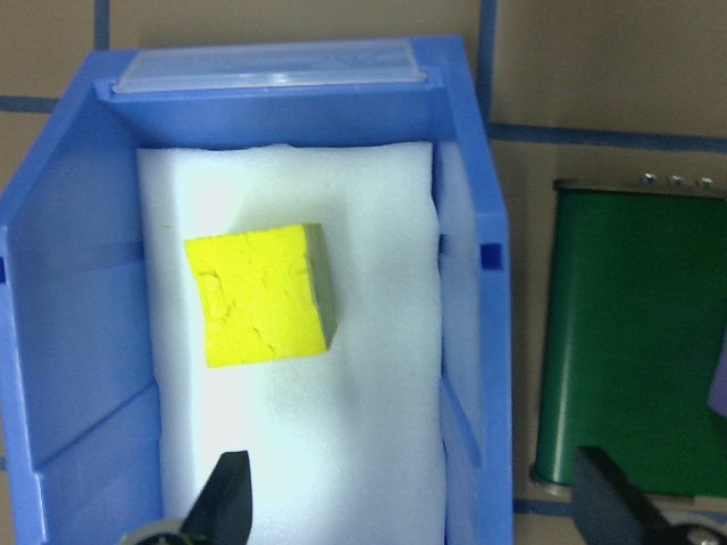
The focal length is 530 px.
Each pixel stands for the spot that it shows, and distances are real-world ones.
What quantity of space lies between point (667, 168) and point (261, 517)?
1.080ft

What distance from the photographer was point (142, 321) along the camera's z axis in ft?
1.002

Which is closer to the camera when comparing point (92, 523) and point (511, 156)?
point (92, 523)

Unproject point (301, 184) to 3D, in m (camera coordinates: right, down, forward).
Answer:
(-0.038, -0.051, 0.301)

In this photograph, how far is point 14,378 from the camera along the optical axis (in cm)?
20.9

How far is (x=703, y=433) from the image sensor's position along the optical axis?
27.2 centimetres

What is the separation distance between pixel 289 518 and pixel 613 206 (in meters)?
0.256

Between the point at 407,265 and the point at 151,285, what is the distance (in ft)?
0.494

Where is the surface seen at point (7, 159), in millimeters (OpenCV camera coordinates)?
(-235, -74, 342)

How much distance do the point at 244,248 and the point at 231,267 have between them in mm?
11

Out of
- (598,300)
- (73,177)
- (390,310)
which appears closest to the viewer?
(73,177)

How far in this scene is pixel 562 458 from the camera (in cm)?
27.6

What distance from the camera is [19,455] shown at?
212 millimetres

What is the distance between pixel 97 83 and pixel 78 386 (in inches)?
5.93

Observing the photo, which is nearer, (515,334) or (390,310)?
(390,310)

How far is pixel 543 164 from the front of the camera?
0.329 m

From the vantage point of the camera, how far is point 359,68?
265 millimetres

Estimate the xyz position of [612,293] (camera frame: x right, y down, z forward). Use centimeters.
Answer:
(12.5, 1.0, 26.8)

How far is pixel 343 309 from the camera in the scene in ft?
1.011

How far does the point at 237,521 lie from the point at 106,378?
173 millimetres

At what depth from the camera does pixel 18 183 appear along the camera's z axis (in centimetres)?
22.1

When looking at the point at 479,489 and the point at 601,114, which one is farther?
the point at 601,114

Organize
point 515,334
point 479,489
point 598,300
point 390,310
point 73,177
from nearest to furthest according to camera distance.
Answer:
point 479,489, point 73,177, point 598,300, point 390,310, point 515,334
